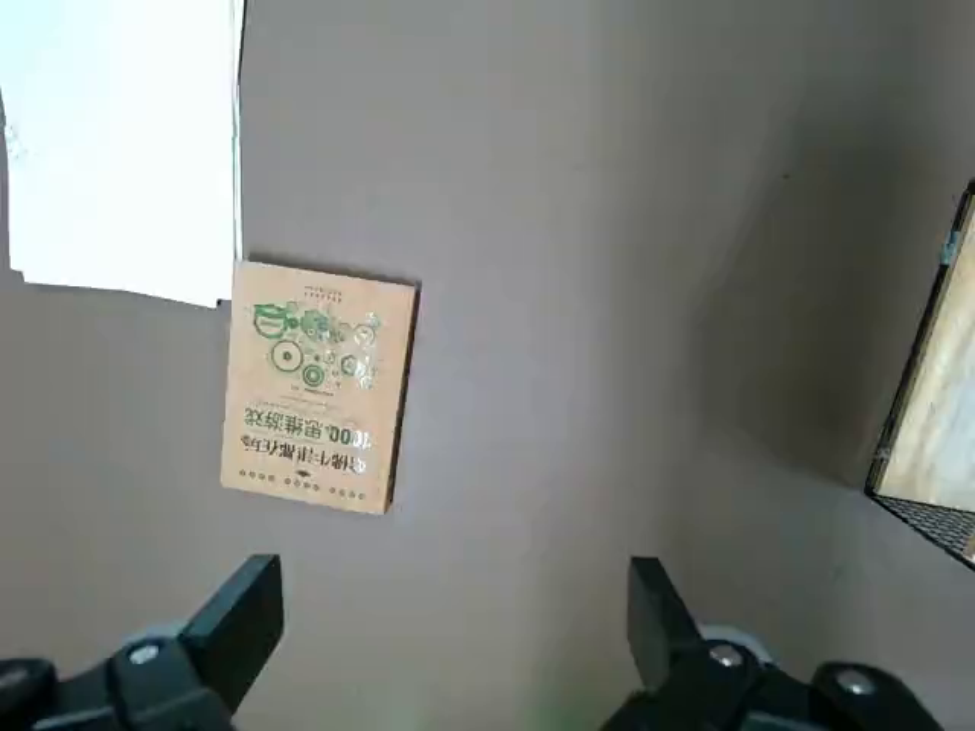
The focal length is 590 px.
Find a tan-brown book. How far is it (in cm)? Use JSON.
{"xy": [320, 341], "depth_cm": 56.3}
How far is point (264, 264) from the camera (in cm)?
55.4
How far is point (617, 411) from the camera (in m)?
0.57
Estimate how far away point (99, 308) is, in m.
0.58
